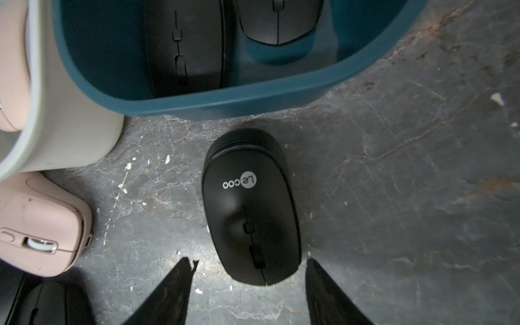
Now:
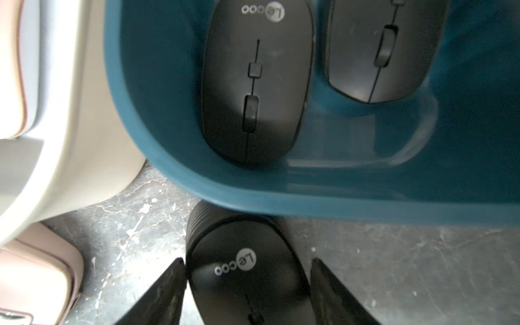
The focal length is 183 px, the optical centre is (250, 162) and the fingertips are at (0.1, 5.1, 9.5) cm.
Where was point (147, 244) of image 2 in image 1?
[133, 192]
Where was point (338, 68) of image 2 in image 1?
[248, 21]
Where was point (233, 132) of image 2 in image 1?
[173, 88]
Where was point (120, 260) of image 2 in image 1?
[116, 207]
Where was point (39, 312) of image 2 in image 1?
[61, 240]
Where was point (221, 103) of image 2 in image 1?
[160, 67]
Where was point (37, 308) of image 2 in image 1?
[59, 237]
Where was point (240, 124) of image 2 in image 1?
[176, 80]
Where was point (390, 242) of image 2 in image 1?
[320, 162]
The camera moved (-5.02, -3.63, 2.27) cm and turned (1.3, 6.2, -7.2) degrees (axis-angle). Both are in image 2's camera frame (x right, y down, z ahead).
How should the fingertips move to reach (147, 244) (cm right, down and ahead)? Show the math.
Match in image 1: (133, 192)
Lens distortion: small
Without the rotation = (133, 192) rotated by (-1.3, -6.2, 7.2) degrees = (99, 181)
Disparity in y = 181 - 244 = -63 px
Pixels from centre = 181 - 162 = 19 px
Depth = (focal length × move down - pixels from centre × move ahead) / disparity = (183 × (-3.63) - 19 × 2.27) / (-63) = (-664.29 - 43.13) / (-63) = -707.42 / (-63) = 11.2 cm
Right of the camera ≈ -6.3 cm
Down from the camera ≈ 4.7 cm
Offset = (right, down, depth) - fingertips = (-6.3, 4.7, 11.2) - (0.1, 5.1, 9.5) = (-6.4, -0.4, 1.7) cm
Between the fingers? no
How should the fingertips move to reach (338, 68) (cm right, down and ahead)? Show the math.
Match in image 1: (248, 21)
Lens distortion: small
Without the rotation = (248, 21) rotated by (-1.3, -6.2, 7.2) degrees = (246, 27)
Disparity in x = 246 - 338 = -92 px
Pixels from centre = 246 - 250 = -4 px
Depth = (focal length × move right - pixels from centre × move ahead) / disparity = (183 × (-5.02) - (-4) × 2.27) / (-92) = (-918.66 - (-9.08)) / (-92) = -909.58 / (-92) = 9.9 cm
Right of the camera ≈ 4.8 cm
Down from the camera ≈ -4.8 cm
Offset = (right, down, depth) - fingertips = (4.8, -4.8, 9.9) - (0.1, 5.1, 9.5) = (4.7, -9.9, 0.4) cm
Between the fingers? no
